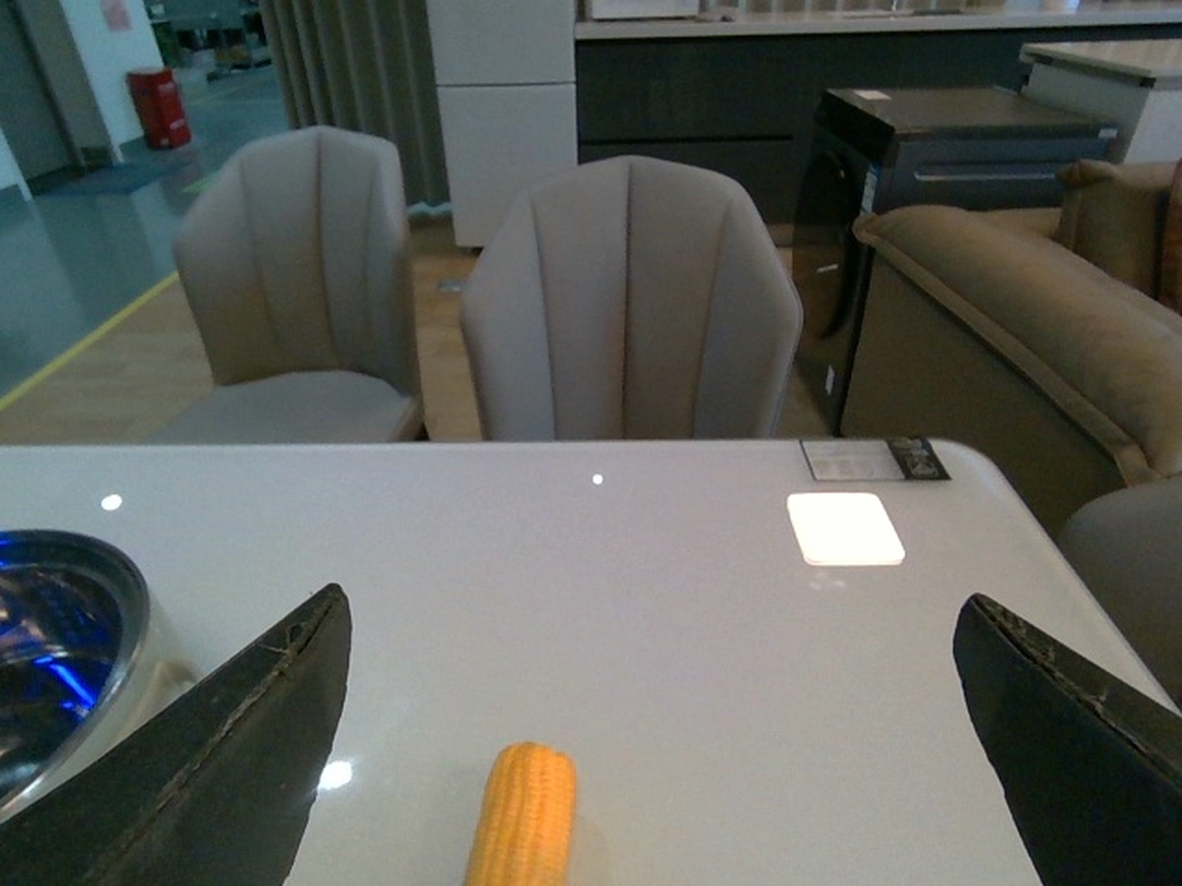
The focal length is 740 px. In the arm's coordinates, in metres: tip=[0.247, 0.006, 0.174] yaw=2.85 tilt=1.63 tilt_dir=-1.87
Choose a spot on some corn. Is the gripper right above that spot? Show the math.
Corn: pixel (521, 813)
Spot straight below the gripper: below the picture
Error right in the picture: about -0.053 m
Error up in the picture: about 0.173 m
Picture right, in the arm's axes = (cos(yaw), sin(yaw)) = (cos(2.85), sin(2.85)) = (-0.958, 0.287)
Picture up, in the arm's axes = (-sin(yaw), cos(yaw)) = (-0.287, -0.958)
Move = error right * picture right + error up * picture up = -0.053 * (-0.958, 0.287) + 0.173 * (-0.287, -0.958) = (0.001, -0.181) m
New position = tip + move = (0.247, 0.006) + (0.001, -0.181) = (0.248, -0.175) m
Length of the move = sqrt(0.001^2 + (-0.181)^2) = 0.181 m
Lined up (within 0.02 m)? 0.181 >= 0.02, so no
